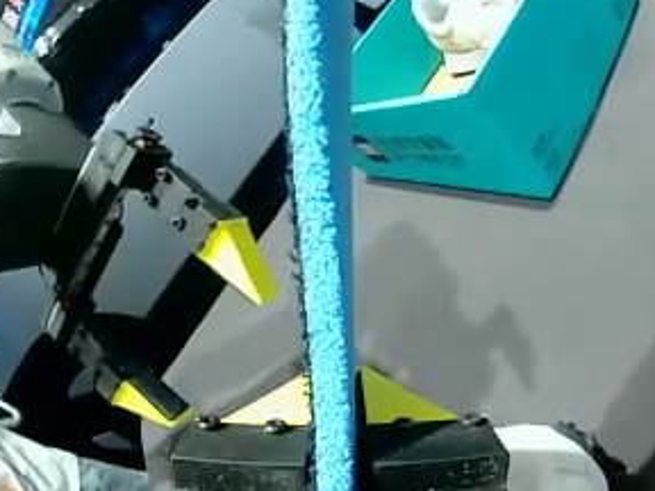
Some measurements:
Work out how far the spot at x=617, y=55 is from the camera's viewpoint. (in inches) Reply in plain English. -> The spot at x=617, y=55 sits 16.5 in from the camera.
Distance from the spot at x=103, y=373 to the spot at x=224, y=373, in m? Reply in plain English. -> Going straight from the spot at x=224, y=373 to the spot at x=103, y=373 covers 0.512 m.
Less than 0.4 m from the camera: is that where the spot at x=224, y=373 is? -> no
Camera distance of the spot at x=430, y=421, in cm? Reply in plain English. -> From the lens, the spot at x=430, y=421 is about 8.9 cm away.
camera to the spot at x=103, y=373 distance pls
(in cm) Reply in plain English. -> Measured from the camera, the spot at x=103, y=373 is 24.1 cm away.
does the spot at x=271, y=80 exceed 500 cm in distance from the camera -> no
